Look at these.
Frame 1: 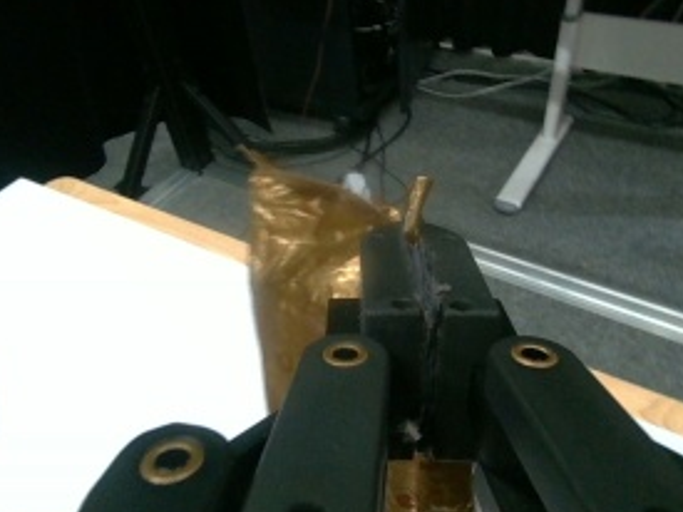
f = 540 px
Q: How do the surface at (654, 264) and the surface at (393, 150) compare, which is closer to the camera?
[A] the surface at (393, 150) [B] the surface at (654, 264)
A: B
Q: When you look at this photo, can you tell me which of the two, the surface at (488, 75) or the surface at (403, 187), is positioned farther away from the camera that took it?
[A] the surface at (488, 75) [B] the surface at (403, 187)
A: A
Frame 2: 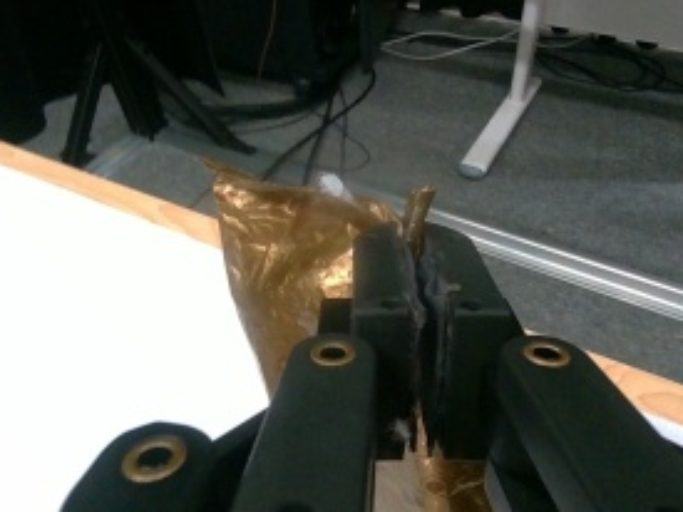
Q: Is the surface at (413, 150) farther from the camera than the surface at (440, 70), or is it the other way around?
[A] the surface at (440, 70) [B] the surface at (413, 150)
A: A
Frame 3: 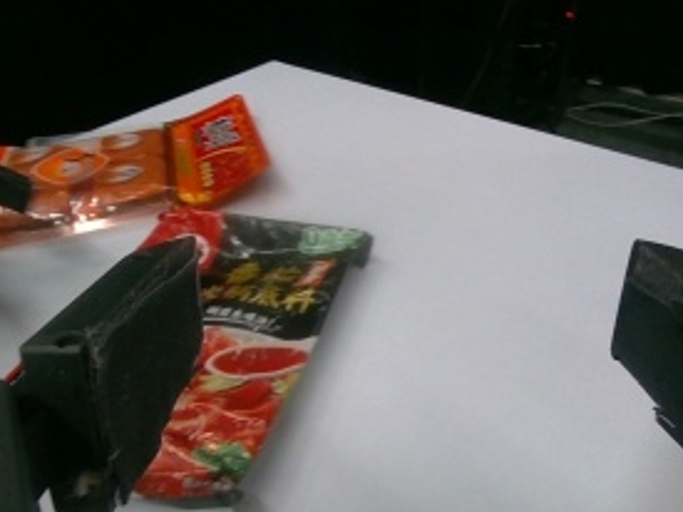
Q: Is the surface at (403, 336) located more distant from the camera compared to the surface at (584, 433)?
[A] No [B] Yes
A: B
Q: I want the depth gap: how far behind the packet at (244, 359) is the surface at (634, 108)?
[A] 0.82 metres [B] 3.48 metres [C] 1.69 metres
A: C
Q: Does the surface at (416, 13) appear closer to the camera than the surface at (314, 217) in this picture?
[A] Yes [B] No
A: B
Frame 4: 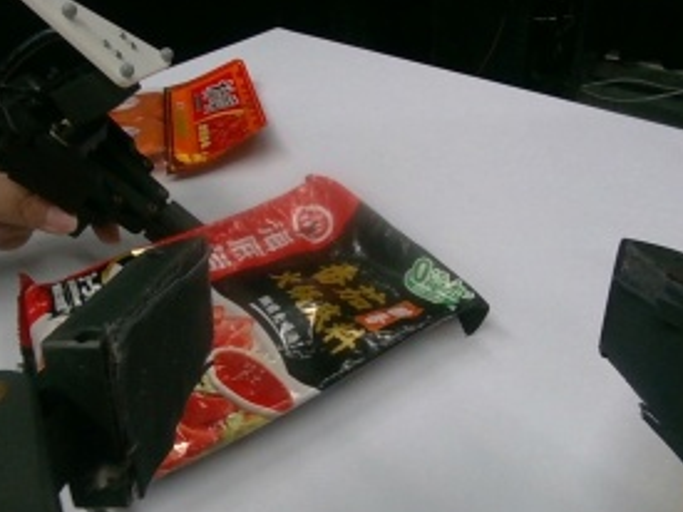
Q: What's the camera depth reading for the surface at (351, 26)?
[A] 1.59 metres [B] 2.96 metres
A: A
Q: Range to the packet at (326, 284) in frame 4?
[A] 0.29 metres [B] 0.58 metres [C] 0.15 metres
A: A
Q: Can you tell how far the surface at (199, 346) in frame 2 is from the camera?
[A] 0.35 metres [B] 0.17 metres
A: A
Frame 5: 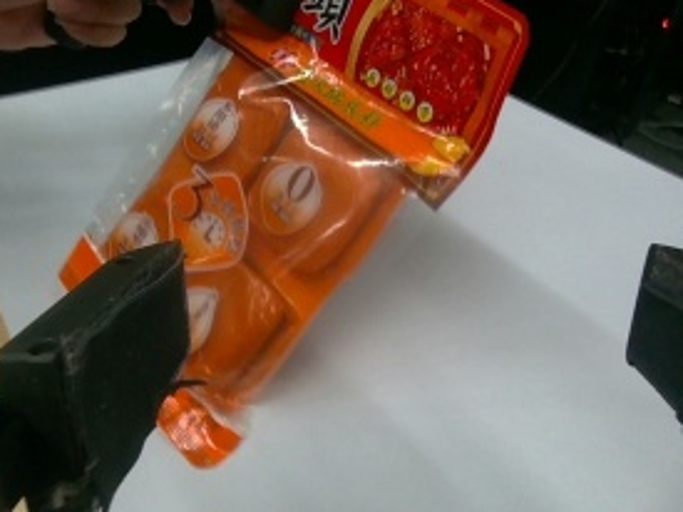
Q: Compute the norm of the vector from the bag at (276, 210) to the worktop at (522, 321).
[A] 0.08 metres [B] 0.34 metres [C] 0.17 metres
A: C
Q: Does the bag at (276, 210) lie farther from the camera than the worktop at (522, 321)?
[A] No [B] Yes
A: A
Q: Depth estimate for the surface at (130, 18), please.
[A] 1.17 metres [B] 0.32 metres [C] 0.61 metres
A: B
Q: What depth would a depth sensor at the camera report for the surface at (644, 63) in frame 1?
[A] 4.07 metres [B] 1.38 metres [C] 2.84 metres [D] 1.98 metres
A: B
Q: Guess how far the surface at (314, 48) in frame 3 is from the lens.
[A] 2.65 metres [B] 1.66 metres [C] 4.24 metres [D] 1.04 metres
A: B
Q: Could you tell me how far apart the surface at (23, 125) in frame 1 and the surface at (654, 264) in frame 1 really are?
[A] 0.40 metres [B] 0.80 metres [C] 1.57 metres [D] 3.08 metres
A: C
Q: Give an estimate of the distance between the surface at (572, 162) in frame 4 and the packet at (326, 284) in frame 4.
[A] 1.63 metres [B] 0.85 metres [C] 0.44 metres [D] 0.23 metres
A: D
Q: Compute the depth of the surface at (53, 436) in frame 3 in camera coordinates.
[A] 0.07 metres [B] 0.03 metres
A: A
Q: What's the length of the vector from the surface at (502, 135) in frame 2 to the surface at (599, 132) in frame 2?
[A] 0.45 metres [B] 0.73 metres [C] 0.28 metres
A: C
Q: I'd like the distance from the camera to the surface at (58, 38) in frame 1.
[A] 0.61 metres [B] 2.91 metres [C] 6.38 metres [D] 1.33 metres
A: D
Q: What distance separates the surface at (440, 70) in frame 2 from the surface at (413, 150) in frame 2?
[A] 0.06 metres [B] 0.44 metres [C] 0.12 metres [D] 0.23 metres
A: B
